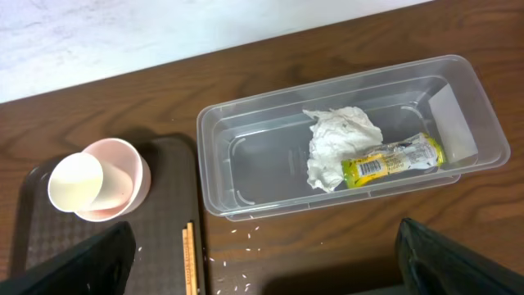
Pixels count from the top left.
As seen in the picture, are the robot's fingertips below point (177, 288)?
No.
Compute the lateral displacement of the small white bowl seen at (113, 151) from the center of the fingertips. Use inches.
From here, 8.8 in left.
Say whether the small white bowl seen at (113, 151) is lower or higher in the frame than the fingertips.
The small white bowl seen at (113, 151) is higher in the frame.
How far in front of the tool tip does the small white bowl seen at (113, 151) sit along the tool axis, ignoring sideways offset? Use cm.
28.7 cm ahead.
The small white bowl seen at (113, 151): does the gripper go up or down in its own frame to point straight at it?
The gripper should go down.
